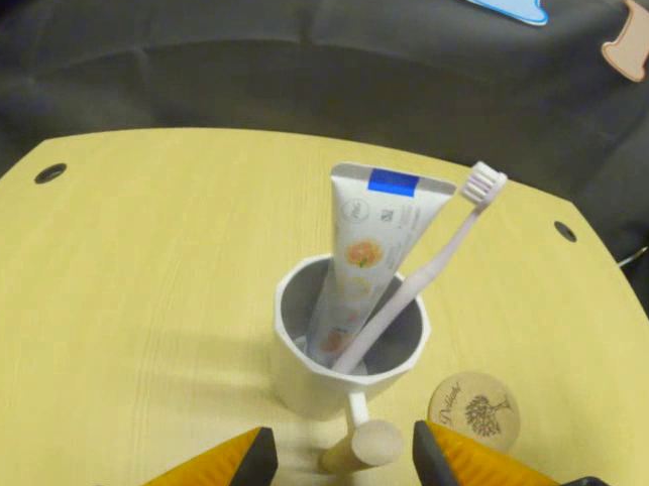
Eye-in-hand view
How much farther from the viewer is the surface at (440,83) than the surface at (479,391)?
Answer: 210 millimetres
The surface at (569,219) vs the surface at (249,80): is the first one nearer the camera? Answer yes or no.
Answer: no
Give an estimate of the distance between the surface at (241,213) and the surface at (569,219).
Answer: 644 millimetres
distance camera the surface at (537,175)
Answer: 544 millimetres
What's the range from the camera to the surface at (241,213)?
Answer: 360 millimetres
Is it more than 100 millimetres from the camera to the surface at (320,401)? Answer yes or no.
Answer: yes
Distance between the surface at (440,83) and the surface at (537,175) please
Answer: 295 millimetres
